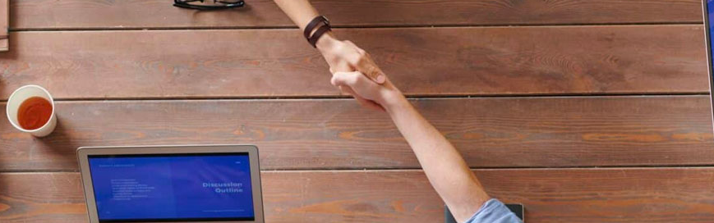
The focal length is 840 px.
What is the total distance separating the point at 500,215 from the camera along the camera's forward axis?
1.56 metres

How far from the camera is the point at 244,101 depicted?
1828mm

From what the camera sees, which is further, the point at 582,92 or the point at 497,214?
the point at 582,92

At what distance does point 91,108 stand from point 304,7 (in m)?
0.52

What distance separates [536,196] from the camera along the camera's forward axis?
1791 millimetres

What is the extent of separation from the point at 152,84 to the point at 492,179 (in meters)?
0.77

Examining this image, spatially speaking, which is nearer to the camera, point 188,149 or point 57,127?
point 188,149

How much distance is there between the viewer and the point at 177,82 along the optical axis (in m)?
1.84

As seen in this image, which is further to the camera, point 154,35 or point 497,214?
point 154,35

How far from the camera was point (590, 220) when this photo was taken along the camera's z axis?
5.85 ft

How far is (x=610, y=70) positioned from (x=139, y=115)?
3.40 ft

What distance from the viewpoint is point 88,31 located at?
6.13 feet

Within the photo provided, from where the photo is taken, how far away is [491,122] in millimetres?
1823

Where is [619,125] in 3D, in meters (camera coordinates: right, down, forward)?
(0.57, 0.03, 1.83)

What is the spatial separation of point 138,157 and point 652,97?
110 cm

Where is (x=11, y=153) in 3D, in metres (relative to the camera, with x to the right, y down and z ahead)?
(-0.74, 0.09, 1.81)

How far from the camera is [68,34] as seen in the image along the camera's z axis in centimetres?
187

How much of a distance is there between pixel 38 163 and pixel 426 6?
0.91 metres

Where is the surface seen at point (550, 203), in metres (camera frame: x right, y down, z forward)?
(0.41, 0.19, 1.79)

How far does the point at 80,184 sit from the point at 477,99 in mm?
873

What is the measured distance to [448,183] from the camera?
162cm
